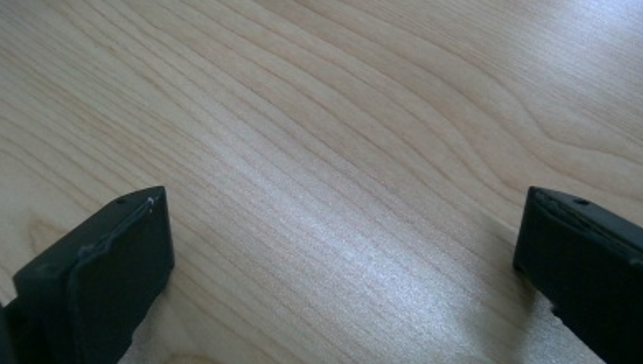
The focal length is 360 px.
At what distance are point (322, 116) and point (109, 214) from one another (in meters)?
0.072

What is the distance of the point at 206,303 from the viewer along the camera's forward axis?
0.303ft

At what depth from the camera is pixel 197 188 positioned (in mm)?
107

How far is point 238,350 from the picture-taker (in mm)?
88

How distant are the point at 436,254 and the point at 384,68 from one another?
0.224ft

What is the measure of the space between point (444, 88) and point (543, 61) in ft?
0.133

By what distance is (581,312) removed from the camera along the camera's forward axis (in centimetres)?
6.8

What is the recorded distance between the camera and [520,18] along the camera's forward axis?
142 mm

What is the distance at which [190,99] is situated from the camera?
0.121 m

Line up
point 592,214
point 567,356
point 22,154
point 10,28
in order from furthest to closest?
point 10,28, point 22,154, point 567,356, point 592,214

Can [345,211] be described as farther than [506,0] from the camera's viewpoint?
No

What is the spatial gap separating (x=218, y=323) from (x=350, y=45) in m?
0.104

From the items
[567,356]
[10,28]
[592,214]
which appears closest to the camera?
[592,214]

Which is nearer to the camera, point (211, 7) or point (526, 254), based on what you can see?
point (526, 254)

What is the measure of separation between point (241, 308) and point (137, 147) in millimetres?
62

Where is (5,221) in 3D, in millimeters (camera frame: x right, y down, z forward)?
(-92, 11, 100)

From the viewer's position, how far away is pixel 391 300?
9.4 centimetres

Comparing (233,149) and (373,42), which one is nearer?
(233,149)

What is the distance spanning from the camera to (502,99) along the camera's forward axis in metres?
0.124

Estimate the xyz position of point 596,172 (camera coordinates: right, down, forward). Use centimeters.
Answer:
(8.4, -0.3, 11.2)

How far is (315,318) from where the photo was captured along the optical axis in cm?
9.1

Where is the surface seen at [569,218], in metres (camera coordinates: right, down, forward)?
(0.048, 0.007, 0.070)

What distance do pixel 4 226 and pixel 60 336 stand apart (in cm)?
7.3
